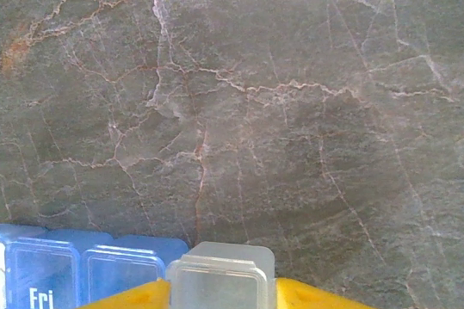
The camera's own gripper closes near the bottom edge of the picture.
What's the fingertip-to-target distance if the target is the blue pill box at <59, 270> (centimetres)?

~5.4 cm

